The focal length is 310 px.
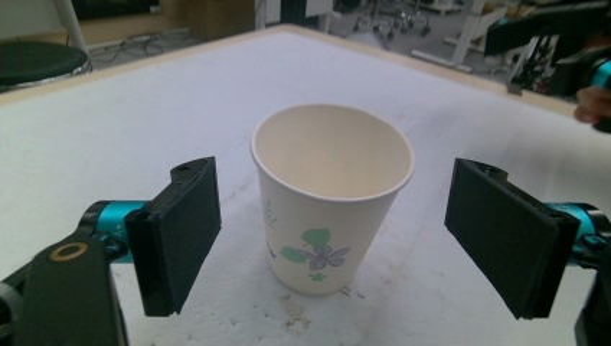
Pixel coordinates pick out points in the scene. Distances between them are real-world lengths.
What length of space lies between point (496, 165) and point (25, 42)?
1.314 meters

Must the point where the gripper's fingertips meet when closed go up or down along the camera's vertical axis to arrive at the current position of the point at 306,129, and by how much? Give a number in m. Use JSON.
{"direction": "up", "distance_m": 0.030}

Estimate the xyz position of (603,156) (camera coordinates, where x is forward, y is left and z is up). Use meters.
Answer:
(0.317, -0.303, 0.017)

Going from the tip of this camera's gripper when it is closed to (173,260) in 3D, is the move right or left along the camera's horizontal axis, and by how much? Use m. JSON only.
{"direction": "left", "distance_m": 0.041}

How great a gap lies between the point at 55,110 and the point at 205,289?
0.245 meters

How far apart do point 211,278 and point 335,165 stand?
91mm

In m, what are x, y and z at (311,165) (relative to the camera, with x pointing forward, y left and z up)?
(0.174, -0.003, 0.004)

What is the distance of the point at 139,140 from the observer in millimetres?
260

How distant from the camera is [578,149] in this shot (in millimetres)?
325

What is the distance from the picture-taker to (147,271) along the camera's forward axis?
7.0 cm

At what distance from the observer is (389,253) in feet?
0.634

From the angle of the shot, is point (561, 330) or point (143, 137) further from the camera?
point (143, 137)

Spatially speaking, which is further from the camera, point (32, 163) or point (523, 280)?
point (32, 163)

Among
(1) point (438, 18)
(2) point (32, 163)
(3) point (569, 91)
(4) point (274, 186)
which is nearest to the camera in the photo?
(4) point (274, 186)

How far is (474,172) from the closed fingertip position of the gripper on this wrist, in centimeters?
4.6

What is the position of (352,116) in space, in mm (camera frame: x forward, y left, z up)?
(160, -24, 29)

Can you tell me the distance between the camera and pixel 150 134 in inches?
10.55

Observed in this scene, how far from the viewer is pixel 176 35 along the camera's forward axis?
249.5cm

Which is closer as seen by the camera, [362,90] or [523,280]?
[523,280]

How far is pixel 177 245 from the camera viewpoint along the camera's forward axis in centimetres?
7.6

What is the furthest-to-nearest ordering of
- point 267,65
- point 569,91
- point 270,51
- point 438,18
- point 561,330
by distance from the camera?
point 438,18, point 270,51, point 267,65, point 569,91, point 561,330

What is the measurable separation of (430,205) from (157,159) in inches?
8.31

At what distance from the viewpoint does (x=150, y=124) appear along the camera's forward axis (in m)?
0.280

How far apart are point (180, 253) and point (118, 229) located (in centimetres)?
1.6

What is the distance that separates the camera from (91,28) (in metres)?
2.126

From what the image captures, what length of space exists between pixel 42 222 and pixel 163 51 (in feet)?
7.715

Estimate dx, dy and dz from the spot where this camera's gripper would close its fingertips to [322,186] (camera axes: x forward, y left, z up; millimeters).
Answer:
(67, 0, -1)
